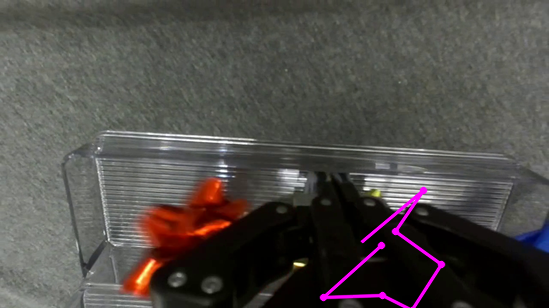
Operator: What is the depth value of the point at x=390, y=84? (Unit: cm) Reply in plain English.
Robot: The estimated depth of the point at x=390, y=84 from the camera is 17.5 centimeters.
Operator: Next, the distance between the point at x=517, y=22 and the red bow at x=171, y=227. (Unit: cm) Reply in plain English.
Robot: Going straight from the point at x=517, y=22 to the red bow at x=171, y=227 covers 21.1 centimeters.
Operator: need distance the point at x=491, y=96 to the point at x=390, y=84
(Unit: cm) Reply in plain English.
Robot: The distance from the point at x=491, y=96 to the point at x=390, y=84 is 5.7 centimeters.
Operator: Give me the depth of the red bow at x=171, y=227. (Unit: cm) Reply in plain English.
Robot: The depth of the red bow at x=171, y=227 is 17.2 centimeters.
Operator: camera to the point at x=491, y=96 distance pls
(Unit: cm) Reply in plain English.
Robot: The depth of the point at x=491, y=96 is 17.6 centimeters.
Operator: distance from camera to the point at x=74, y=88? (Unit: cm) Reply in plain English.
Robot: The point at x=74, y=88 sits 18.0 centimeters from the camera.
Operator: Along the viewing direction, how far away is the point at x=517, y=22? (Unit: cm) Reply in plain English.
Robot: The point at x=517, y=22 has a depth from the camera of 16.2 centimeters.
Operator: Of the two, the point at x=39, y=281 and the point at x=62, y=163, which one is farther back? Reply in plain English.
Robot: Comparing the point at x=62, y=163 and the point at x=39, y=281, the more distant object is the point at x=39, y=281.
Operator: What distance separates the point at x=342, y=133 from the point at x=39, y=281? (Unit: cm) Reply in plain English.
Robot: In the real scene, the point at x=342, y=133 and the point at x=39, y=281 are separated by 24.3 centimeters, point to point.
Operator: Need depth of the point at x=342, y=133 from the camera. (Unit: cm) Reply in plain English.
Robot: The depth of the point at x=342, y=133 is 18.6 centimeters.
